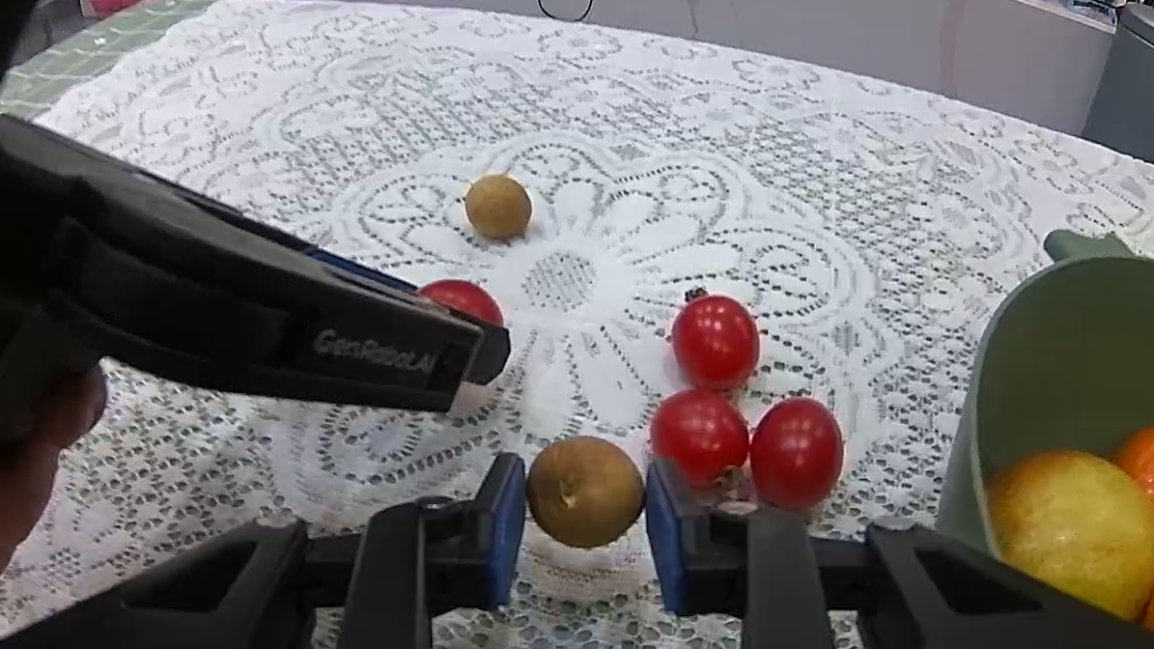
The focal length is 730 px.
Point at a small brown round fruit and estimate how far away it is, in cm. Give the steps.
Pixel: (587, 491)
Edges: (585, 436), (585, 549)
Apparent span = 549 - 436 = 113 px
Physical span ≈ 2.3 cm
Distance from the camera = focal length * physical span / apparent span = 730 * 2.3 / 113 = 14.9 cm
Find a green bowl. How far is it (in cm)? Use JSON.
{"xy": [1083, 349], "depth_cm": 18.4}
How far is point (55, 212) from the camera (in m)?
0.076
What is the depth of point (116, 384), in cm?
23.3
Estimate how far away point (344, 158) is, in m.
0.361
